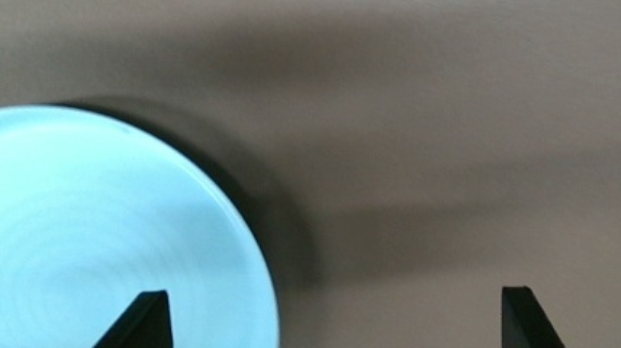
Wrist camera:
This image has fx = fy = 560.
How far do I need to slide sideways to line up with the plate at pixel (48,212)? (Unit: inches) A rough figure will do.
5 in to the left.
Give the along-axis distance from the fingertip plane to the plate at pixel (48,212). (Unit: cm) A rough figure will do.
Approximately 8 cm.
